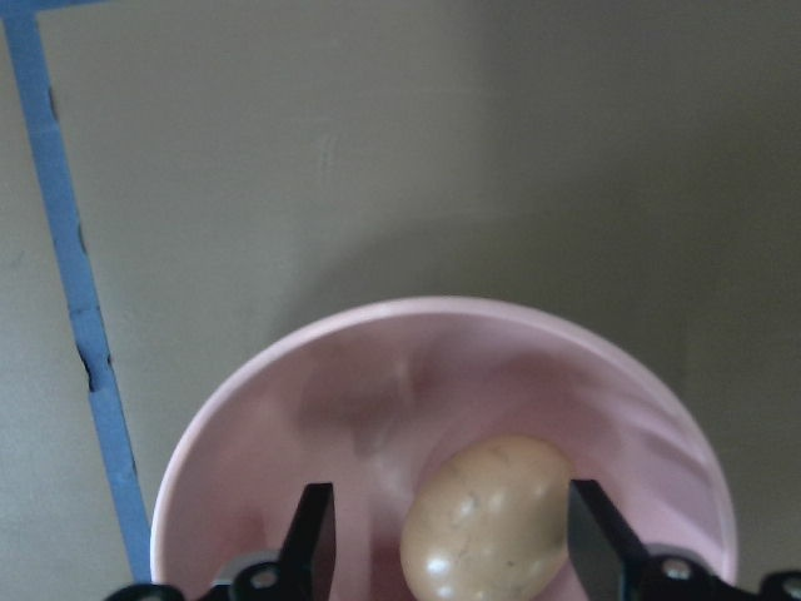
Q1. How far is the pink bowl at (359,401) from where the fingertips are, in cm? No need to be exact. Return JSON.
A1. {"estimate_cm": 4}

